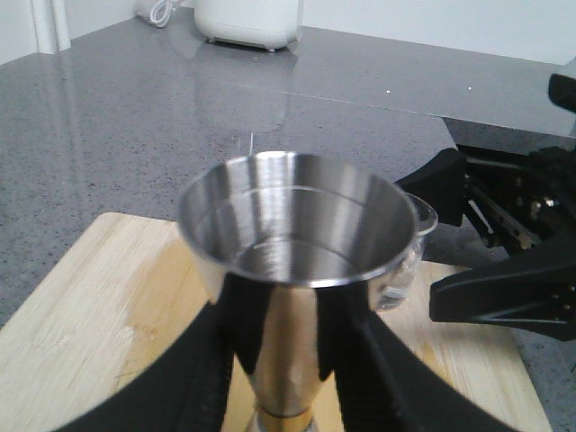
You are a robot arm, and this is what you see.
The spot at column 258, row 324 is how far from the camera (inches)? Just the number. 3.1
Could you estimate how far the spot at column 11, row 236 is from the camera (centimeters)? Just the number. 31.1
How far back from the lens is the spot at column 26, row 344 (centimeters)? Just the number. 21.8
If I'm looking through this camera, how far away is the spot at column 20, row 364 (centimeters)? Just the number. 20.9
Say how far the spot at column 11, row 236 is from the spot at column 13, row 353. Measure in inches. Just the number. 4.9
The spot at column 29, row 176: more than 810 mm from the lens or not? no
